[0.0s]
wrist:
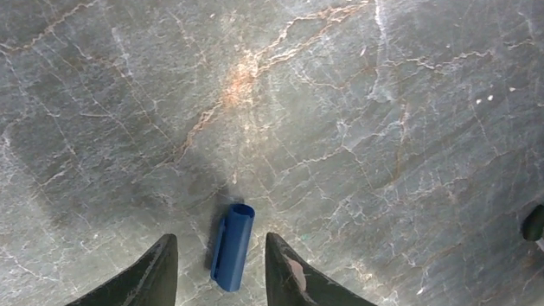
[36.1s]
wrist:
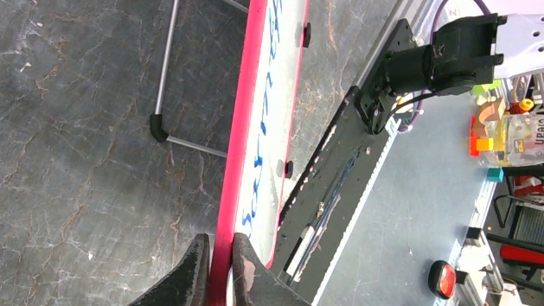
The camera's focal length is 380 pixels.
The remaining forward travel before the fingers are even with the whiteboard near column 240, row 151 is 0.016 metres.
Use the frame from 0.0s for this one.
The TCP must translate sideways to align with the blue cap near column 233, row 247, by 0.005 metres right.
